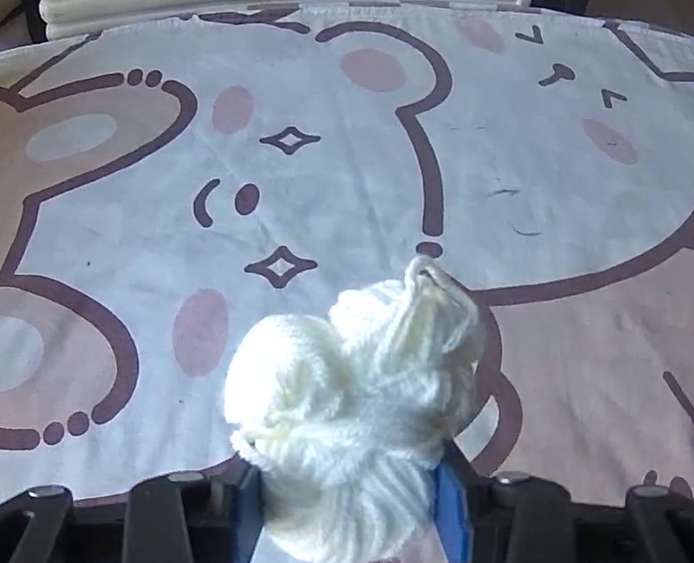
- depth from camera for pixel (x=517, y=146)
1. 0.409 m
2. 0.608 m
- 1
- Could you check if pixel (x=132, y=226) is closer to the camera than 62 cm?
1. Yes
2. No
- 1
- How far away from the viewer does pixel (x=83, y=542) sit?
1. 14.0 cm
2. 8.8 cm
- 2
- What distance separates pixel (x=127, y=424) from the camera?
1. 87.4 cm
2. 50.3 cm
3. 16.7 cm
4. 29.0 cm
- 4
